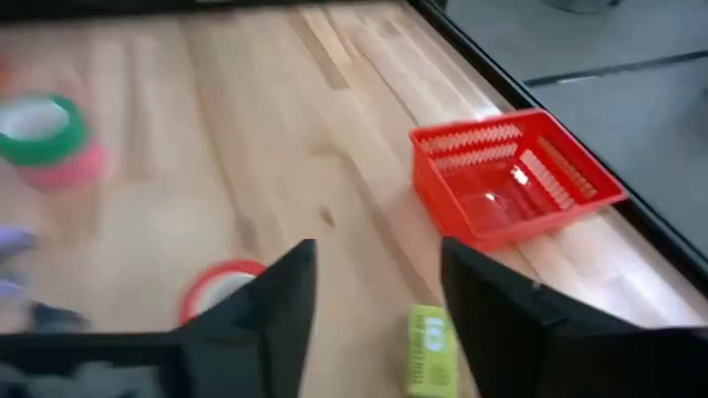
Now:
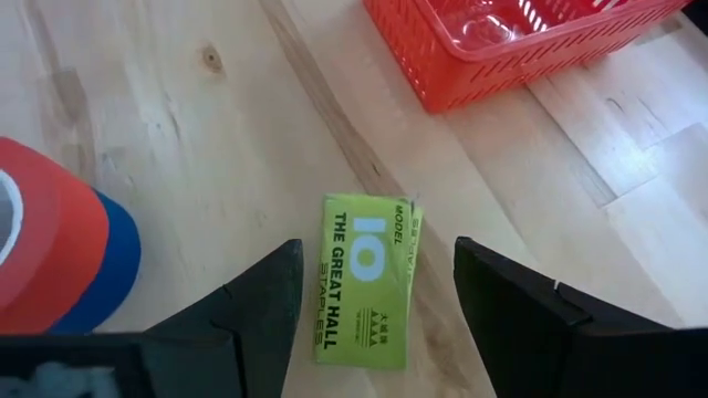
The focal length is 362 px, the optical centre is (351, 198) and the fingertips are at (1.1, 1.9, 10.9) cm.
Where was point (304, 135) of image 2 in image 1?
[383, 268]
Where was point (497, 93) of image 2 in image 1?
[496, 249]
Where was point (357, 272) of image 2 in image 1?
[430, 346]
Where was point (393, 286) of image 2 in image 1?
[448, 354]
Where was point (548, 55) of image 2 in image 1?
[527, 233]
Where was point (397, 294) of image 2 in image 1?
[450, 358]
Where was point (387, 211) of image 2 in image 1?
[442, 314]
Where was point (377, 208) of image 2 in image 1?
[437, 312]
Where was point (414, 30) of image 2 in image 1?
[448, 212]
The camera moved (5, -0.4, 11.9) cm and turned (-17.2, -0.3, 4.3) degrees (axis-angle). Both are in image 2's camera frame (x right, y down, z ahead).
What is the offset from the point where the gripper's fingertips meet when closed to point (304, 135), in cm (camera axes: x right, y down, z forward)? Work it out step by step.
Same point in image 1: (383, 268)
Lens distortion: small
Corrected for the turn = (383, 268) rotated by (17.2, 0.3, -4.3) degrees = (386, 156)
Disparity in x = 386 - 304 = 82 px
Pixels from centre = 386 - 351 = 35 px
Depth = (focal length · move right - pixels from centre · move ahead) / disparity = (362 · 5 - 35 · 11.9) / 82 = (1810 - 416.5) / 82 = 1393.5 / 82 = 17.0 cm
Right of the camera = (x - centre x) · depth / focal length = (304 - 351) · 17.0 / 362 = -2.2 cm
Down from the camera = (y - centre y) · depth / focal length = (135 - 198) · 17.0 / 362 = -3.0 cm
Offset = (right, down, depth) - fingertips = (-2.2, -3.0, 17.0) - (1.1, 1.9, 10.9) = (-3.3, -4.9, 6.1) cm
If I closed now, would that point be between the fingertips? no
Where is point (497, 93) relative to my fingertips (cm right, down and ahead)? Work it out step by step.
Same point in image 1: (496, 249)
Lens distortion: small, but there's too little parallax to triangulate reliably
Estimated depth ≈ 18.7 cm
Right of the camera = (x - centre x) · depth / focal length = (497 - 351) · 18.7 / 362 = 7.5 cm
Down from the camera = (y - centre y) · depth / focal length = (93 - 198) · 18.7 / 362 = -5.4 cm
Offset = (right, down, depth) - fingertips = (7.5, -5.4, 18.7) - (1.1, 1.9, 10.9) = (6.4, -7.3, 7.8) cm
If I closed now, would that point be between the fingertips? no
